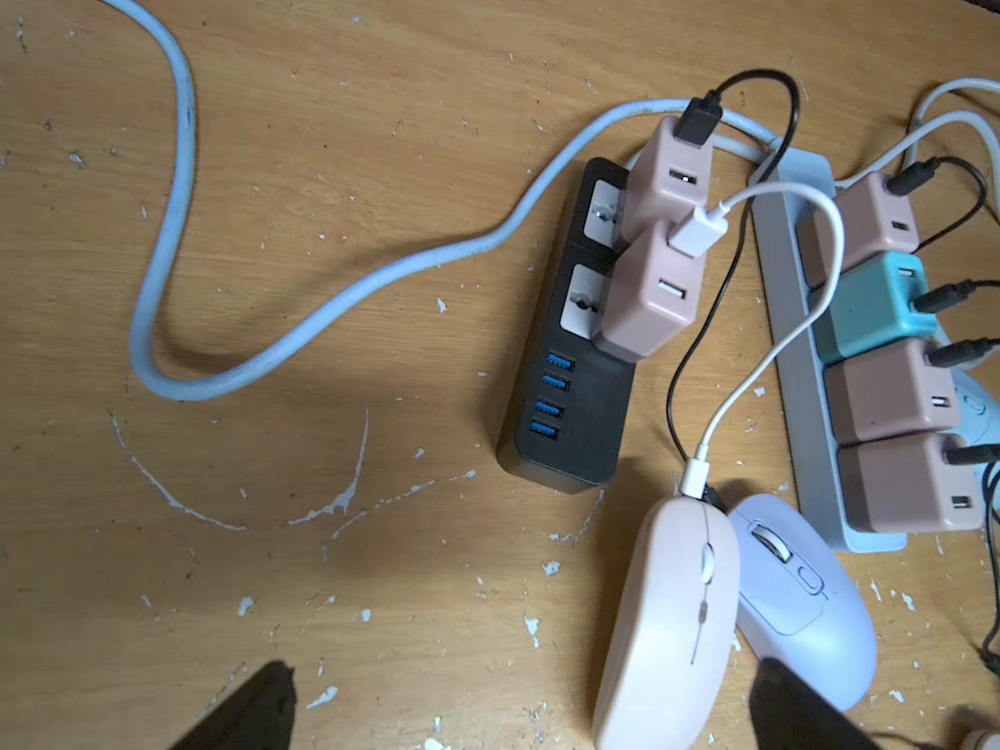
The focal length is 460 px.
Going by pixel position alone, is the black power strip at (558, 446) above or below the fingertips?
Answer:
above
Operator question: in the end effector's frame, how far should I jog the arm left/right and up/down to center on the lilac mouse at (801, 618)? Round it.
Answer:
right: 13 cm, down: 8 cm
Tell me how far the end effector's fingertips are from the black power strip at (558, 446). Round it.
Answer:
roughly 11 cm
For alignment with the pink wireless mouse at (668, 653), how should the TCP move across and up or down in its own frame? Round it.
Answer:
right: 6 cm, down: 7 cm
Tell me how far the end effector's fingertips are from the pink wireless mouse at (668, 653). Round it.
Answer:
roughly 11 cm
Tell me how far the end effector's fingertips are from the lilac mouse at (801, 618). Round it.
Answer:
roughly 18 cm
